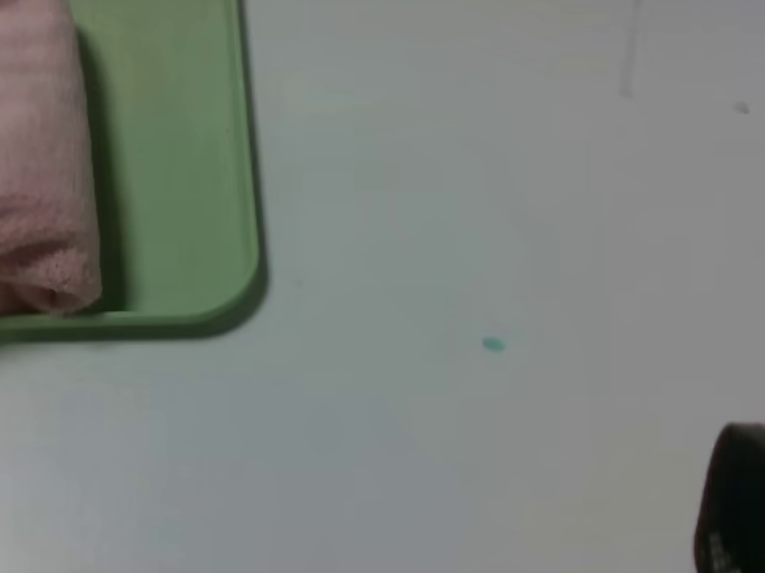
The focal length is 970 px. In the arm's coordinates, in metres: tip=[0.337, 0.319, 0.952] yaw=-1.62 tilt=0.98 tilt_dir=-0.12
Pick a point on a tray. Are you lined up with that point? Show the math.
Tray: at (172, 92)
Going straight down, the gripper lands: below the picture
Gap right in the picture ~ -0.019 m
Gap up in the picture ~ 0.293 m
Picture right, in the arm's axes = (cos(yaw), sin(yaw)) = (cos(-1.62), sin(-1.62)) = (-0.049, -0.999)
Picture up, in the arm's axes = (-sin(yaw), cos(yaw)) = (0.999, -0.049)
Move = gap right * picture right + gap up * picture up = -0.019 * (-0.049, -0.999) + 0.293 * (0.999, -0.049) = (0.294, 0.005) m
Goal = tip + move = (0.337, 0.319) + (0.294, 0.005) = (0.631, 0.324) m
Distance to move = sqrt(0.294**2 + 0.005**2) = 0.294 m
Lined up (within 0.02 m)? 0.294 >= 0.02, so no
